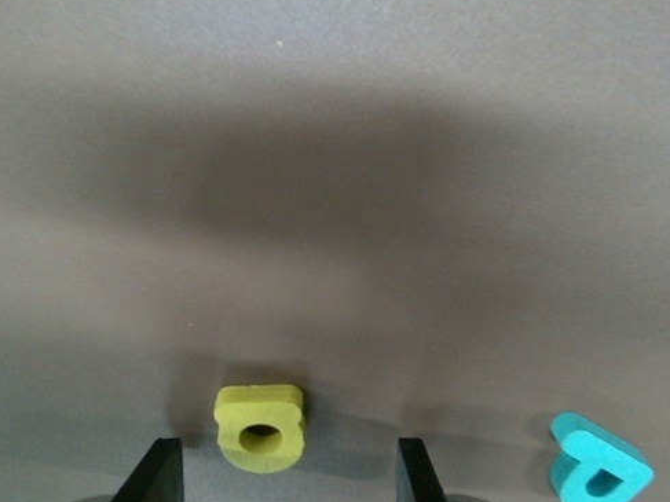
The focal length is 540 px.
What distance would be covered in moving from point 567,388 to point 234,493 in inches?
4.03

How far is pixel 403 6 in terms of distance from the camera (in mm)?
113

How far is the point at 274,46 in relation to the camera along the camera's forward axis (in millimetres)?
115

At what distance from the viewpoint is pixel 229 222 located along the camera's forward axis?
0.13 meters

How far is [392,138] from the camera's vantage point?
123 mm

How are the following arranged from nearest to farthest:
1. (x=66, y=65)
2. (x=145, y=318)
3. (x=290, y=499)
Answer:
1. (x=66, y=65)
2. (x=145, y=318)
3. (x=290, y=499)

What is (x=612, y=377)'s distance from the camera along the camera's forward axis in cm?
14.8

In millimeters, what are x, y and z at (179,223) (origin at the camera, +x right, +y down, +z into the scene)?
(-38, -7, 129)

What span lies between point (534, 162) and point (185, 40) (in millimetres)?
84

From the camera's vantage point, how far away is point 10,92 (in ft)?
0.38

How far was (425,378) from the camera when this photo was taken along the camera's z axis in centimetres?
14.7

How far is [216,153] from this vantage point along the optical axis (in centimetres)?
12.3

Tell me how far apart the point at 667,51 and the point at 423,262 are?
0.232ft

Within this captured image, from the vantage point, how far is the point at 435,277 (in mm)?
136

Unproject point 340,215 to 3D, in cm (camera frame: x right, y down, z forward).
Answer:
(0.1, -0.9, 12.9)

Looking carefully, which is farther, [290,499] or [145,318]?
[290,499]

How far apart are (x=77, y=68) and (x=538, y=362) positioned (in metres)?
0.14

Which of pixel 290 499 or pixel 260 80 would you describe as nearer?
pixel 260 80

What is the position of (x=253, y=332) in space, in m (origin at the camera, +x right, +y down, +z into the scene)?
(-0.021, 0.021, 0.140)

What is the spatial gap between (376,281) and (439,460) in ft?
0.20

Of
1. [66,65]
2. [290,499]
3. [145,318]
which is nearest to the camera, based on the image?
[66,65]

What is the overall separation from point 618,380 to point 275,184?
0.355 ft
